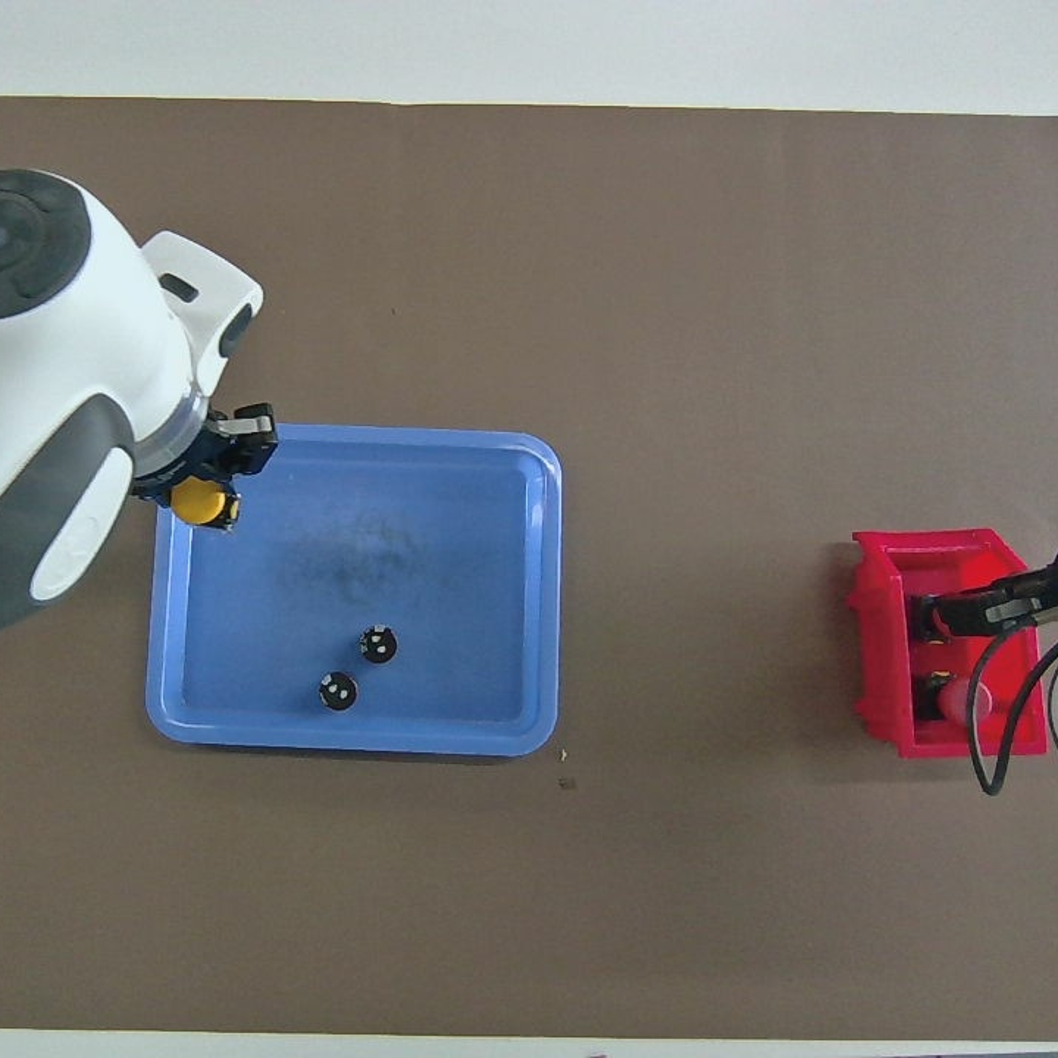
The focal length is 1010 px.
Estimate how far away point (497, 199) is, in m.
0.89
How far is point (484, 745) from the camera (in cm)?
81.5
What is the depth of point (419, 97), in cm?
90.2
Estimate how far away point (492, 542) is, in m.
0.85
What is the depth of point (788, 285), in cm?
88.1
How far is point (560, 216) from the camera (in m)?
0.89
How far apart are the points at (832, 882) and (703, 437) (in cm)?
38.1
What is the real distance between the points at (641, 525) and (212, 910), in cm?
47.7
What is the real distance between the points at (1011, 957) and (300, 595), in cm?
64.9
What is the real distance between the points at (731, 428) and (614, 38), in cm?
37.0
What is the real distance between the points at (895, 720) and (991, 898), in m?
0.18
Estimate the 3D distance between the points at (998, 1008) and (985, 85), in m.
0.79
